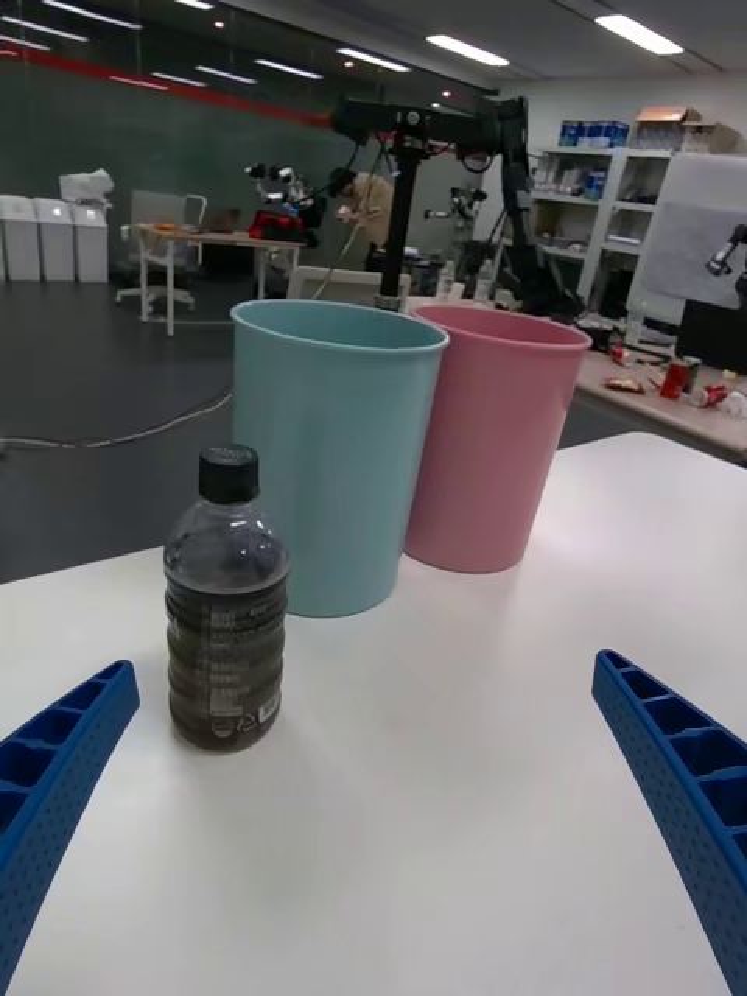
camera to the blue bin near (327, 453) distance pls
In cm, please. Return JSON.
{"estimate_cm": 42.5}
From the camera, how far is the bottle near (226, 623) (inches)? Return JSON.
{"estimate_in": 12.6}
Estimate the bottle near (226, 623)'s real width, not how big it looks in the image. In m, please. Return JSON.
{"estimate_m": 0.065}
